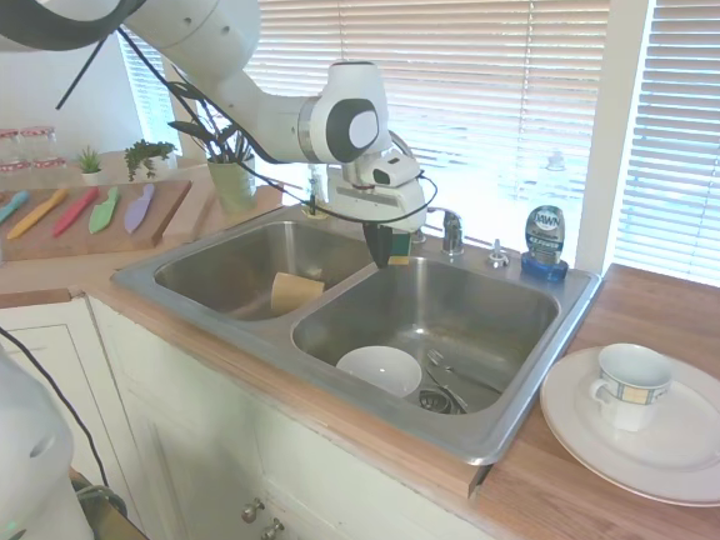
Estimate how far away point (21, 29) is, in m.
0.303
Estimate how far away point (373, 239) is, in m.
0.852
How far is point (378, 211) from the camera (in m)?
0.800
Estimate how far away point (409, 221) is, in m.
0.757
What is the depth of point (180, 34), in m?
0.444
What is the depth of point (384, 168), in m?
0.738
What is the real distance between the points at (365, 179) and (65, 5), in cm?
48.1
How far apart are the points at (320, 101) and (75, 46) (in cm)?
34.5
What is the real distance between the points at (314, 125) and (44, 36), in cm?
35.3
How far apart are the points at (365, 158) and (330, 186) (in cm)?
13.5
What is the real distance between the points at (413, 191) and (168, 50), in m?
0.386
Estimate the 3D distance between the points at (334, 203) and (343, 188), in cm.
4.2
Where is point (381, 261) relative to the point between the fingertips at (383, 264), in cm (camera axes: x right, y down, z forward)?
-0.2, -0.5, -1.9
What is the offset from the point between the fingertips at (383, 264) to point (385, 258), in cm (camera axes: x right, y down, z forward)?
0.5, -1.2, -1.8
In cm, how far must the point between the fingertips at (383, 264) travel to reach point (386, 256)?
2.3
